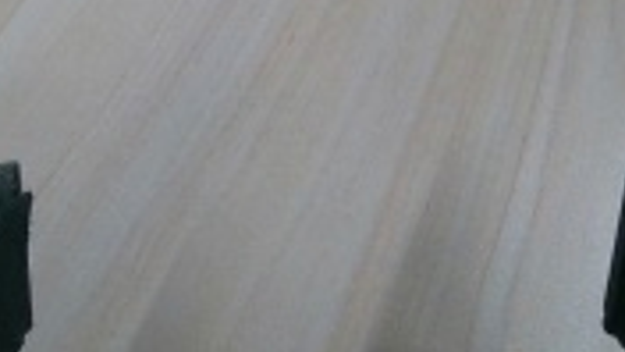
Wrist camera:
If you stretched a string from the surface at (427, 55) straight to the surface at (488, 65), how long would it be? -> around 0.5in
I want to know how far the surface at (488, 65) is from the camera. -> around 6.3in
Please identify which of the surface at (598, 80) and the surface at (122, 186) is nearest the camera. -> the surface at (122, 186)
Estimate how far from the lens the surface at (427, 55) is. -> around 6.3in
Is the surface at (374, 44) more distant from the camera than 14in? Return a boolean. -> false
